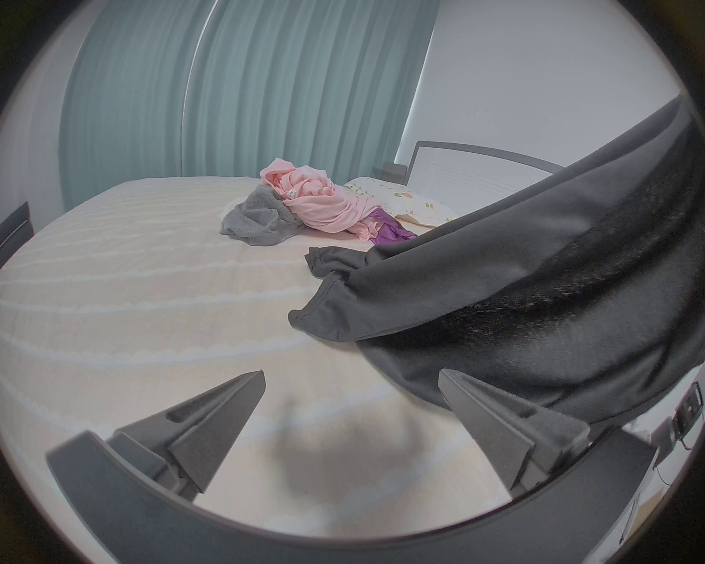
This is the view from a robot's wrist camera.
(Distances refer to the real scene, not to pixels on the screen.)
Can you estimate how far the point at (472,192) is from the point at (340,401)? 1.034 m
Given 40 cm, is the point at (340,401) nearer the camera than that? yes
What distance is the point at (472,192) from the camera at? 0.786 m
